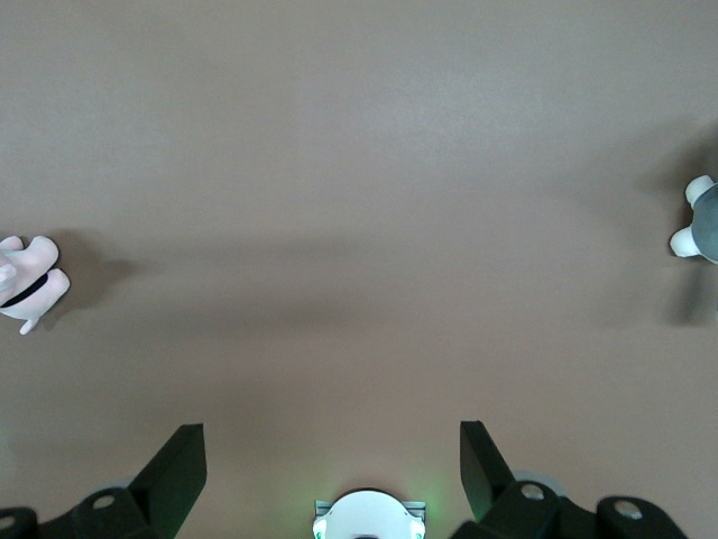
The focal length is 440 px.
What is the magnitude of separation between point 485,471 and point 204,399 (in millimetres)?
667

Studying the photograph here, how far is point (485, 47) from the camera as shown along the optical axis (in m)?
0.562

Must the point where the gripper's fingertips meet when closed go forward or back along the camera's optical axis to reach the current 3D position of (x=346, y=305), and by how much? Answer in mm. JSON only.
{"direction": "forward", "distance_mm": 489}

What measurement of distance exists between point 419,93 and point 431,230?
0.186m

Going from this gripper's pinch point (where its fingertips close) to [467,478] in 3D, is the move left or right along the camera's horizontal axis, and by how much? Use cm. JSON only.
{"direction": "right", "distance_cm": 4.4}

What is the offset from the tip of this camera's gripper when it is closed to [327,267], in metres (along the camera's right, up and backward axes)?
(-0.040, 0.065, -0.476)

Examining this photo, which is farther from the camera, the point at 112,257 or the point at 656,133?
the point at 112,257

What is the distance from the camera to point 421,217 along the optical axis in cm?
61.7

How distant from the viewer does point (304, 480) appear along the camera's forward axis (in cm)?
72.8

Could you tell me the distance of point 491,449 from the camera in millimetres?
126

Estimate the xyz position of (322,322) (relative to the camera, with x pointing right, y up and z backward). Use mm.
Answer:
(-60, -78, -660)

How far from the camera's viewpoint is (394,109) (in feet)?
1.917

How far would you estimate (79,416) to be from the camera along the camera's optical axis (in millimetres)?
717

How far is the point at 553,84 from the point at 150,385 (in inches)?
29.36

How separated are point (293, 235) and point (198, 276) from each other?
160 millimetres

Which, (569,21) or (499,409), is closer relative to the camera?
(569,21)

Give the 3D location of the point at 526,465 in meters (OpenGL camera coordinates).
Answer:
(0.270, -0.317, -0.705)

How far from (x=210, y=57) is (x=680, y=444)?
35.86 inches

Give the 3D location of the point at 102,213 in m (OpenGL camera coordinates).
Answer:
(-0.382, 0.084, -0.634)

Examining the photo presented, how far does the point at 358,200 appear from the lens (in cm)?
61.5

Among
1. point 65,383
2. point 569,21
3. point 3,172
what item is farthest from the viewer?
point 65,383

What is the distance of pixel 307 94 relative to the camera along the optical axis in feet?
1.918

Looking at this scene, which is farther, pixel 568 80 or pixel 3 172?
pixel 3 172

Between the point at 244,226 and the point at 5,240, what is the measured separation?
0.356 meters

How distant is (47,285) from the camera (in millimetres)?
629

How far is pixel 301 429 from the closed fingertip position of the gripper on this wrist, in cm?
58.3

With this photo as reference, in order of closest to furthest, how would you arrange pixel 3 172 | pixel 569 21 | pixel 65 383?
pixel 569 21 < pixel 3 172 < pixel 65 383
